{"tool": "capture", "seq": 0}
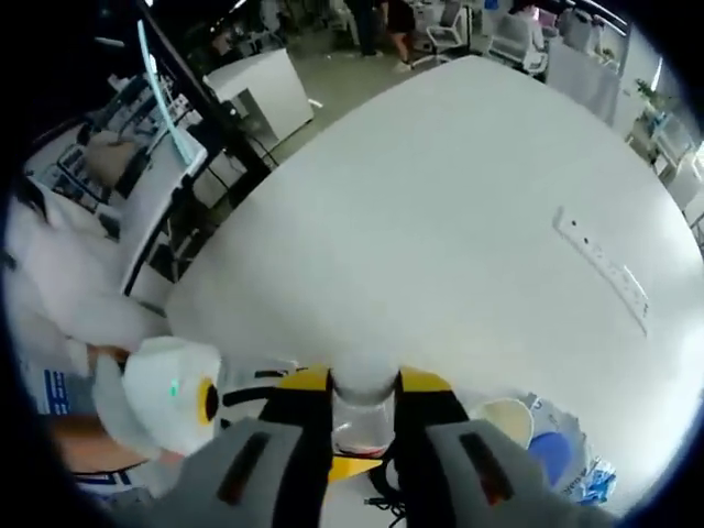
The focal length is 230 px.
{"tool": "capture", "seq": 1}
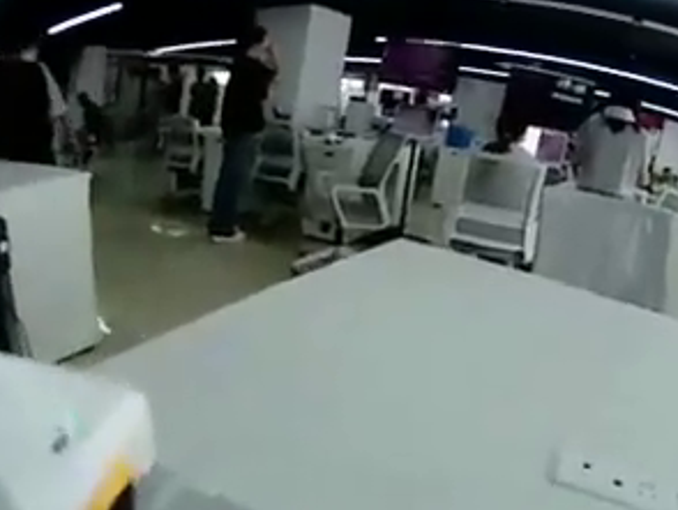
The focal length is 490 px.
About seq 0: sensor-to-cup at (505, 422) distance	13 centimeters
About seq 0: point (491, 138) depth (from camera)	33 centimeters
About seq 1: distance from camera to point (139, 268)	288 centimeters
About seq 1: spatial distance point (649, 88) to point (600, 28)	90 centimeters
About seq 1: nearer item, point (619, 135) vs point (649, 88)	point (619, 135)
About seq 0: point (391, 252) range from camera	29 centimeters
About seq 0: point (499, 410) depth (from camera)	14 centimeters
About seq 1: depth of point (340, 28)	551 centimeters
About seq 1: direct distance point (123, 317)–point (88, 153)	345 centimeters
